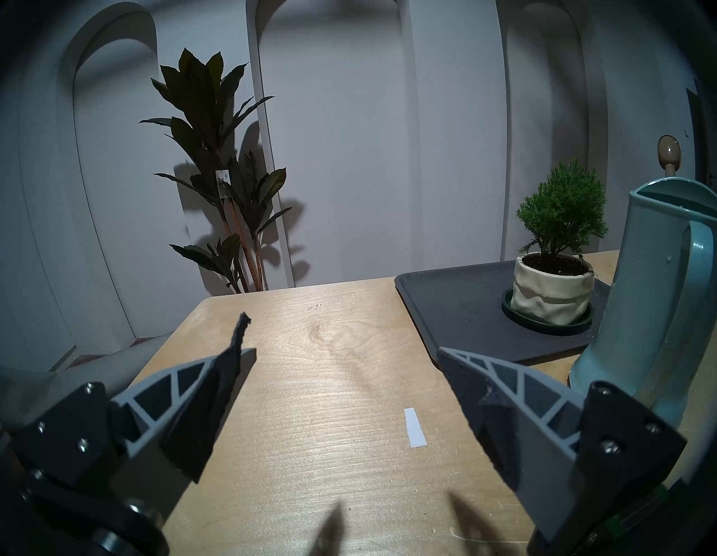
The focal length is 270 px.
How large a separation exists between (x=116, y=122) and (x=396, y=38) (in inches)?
67.73

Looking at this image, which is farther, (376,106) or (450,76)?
(376,106)

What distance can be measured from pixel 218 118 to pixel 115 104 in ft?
3.11

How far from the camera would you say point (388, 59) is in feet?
4.46

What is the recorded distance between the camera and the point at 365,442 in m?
0.24

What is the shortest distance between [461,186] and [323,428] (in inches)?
58.39

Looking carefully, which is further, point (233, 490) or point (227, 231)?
point (227, 231)

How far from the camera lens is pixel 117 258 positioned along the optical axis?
5.376 ft

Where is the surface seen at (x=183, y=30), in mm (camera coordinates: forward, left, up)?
(1058, 853, 1234)

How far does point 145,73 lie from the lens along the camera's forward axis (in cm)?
126.1

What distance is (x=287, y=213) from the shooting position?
1633 millimetres

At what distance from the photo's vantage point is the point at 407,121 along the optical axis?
4.871 ft

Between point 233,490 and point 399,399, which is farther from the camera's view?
point 399,399

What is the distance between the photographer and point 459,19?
3.710 feet

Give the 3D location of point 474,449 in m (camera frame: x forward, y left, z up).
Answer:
(0.218, -0.106, -0.152)

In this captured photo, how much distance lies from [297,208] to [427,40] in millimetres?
1128

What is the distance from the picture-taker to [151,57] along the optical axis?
122.8 cm

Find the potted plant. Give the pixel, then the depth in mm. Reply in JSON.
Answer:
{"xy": [558, 248], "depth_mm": 340}
